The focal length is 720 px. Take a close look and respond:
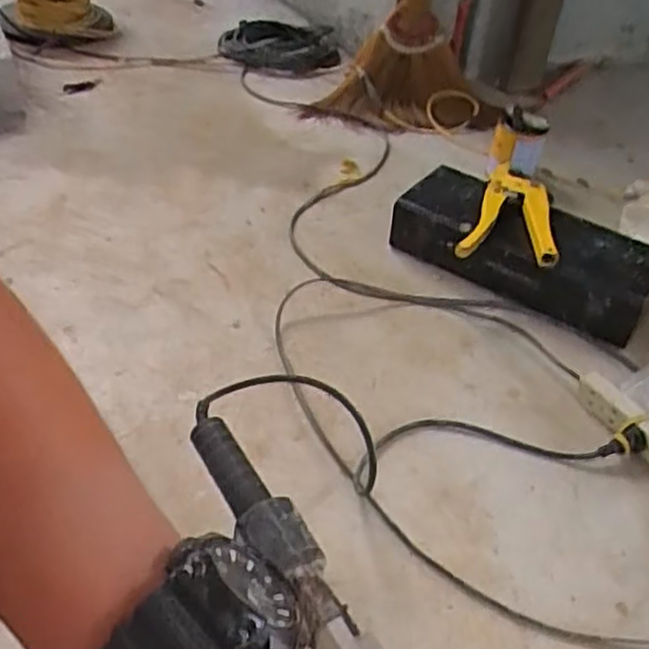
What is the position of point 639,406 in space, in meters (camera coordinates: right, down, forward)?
(0.361, 0.094, 0.823)

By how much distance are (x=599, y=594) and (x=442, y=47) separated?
4.243 feet

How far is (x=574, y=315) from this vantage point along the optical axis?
95.3 centimetres

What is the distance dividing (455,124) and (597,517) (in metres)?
0.919

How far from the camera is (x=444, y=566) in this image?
0.679 meters

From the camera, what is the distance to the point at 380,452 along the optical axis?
2.581 ft

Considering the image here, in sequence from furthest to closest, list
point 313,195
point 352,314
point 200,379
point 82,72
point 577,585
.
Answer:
point 82,72 → point 313,195 → point 352,314 → point 200,379 → point 577,585

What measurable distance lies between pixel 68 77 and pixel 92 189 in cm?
52.0

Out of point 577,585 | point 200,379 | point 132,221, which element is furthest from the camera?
point 132,221

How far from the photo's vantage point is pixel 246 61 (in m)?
1.571

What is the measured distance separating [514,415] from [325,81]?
0.982 metres

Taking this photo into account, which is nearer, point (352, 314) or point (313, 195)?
point (352, 314)

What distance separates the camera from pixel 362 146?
1328 millimetres

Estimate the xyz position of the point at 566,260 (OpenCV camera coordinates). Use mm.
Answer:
(323, -86, 968)

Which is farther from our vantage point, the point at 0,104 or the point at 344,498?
the point at 0,104

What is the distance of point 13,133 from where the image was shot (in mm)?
1282

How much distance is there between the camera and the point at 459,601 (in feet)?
2.152

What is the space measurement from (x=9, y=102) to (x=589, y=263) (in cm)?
99.7

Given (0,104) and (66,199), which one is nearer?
(66,199)

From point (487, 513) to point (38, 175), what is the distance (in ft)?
2.782

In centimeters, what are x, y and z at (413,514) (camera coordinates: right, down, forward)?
(8.7, 18.7, 70.4)

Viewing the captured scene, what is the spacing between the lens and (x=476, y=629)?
63.7cm

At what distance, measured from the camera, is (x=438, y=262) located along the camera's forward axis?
106.9 centimetres
